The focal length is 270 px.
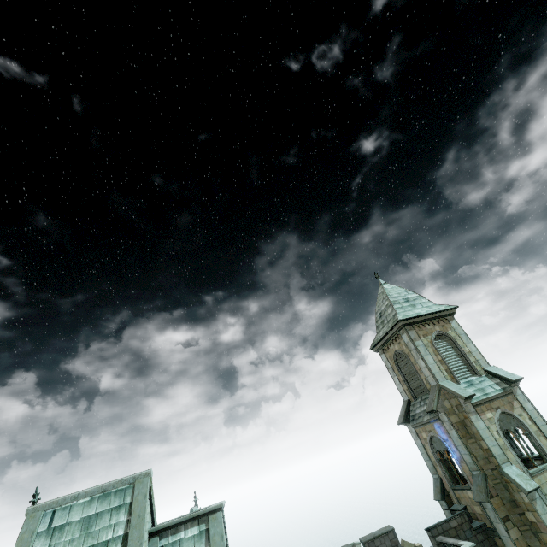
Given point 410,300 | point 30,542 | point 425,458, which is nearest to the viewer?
point 30,542

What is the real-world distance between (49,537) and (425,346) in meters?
24.0

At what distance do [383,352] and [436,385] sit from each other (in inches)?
227

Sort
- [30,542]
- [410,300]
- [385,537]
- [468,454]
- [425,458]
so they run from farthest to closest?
[410,300] → [425,458] → [385,537] → [468,454] → [30,542]

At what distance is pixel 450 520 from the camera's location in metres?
16.0

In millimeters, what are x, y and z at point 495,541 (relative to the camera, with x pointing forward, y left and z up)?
(15703, -12734, -15384)

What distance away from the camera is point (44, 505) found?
529 inches

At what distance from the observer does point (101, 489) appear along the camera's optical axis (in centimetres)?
1404

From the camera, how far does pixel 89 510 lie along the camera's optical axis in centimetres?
1334

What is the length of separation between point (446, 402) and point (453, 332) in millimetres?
5851

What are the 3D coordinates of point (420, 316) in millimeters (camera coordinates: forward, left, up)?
(21875, -11792, -3452)

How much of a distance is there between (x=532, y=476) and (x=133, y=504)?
21561 millimetres

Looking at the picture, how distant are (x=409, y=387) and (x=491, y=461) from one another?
6.44 metres

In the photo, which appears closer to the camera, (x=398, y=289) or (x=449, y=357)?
(x=449, y=357)

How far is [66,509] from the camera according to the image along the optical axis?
1337 cm

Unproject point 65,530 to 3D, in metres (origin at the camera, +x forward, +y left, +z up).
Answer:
(12.71, 9.67, -11.94)

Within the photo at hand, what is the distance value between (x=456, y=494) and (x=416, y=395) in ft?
20.0

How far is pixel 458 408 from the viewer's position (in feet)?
58.0

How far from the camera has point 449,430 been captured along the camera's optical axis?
1770 cm

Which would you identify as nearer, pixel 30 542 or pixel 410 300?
pixel 30 542

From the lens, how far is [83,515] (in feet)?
43.2

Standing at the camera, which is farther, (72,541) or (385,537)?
(385,537)

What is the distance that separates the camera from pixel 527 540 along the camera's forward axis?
14.2m
